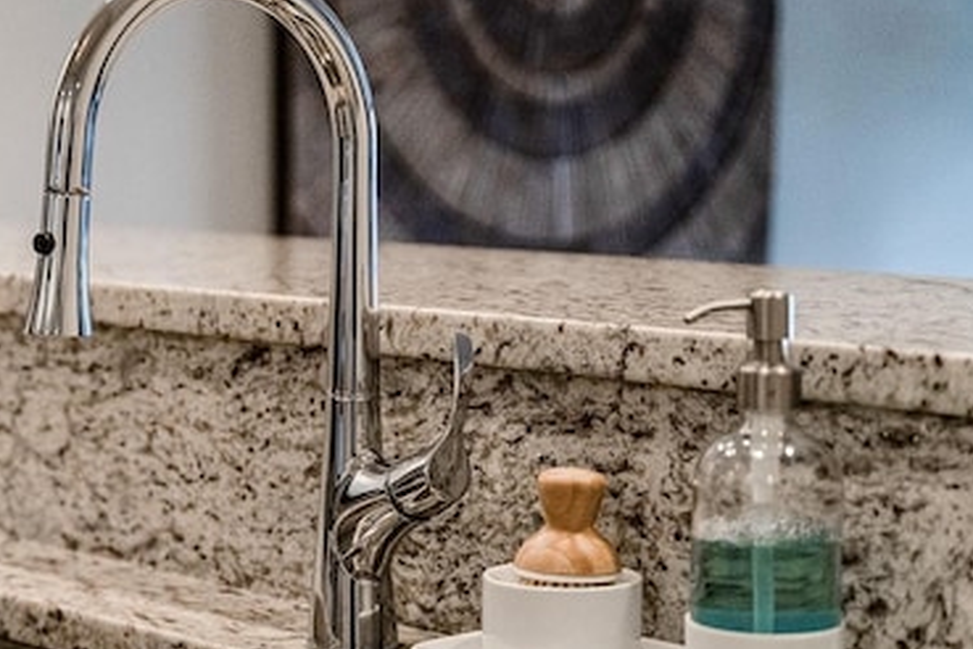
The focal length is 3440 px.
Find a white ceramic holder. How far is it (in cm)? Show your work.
Location: (562, 626)
Edge pixels: (483, 616), (639, 639)
Size in pixels = √((639 - 483)² + (639 - 616)²) = 158 px
Actual size ≈ 7.6 cm
Distance = focal length · actual size / size in pixels = 3440 · 7.6 / 158 = 165.5 cm
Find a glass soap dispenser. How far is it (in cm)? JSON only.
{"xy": [766, 550], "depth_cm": 156.6}
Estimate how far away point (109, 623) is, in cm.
190.3
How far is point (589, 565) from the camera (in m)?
1.666
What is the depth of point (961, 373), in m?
1.593
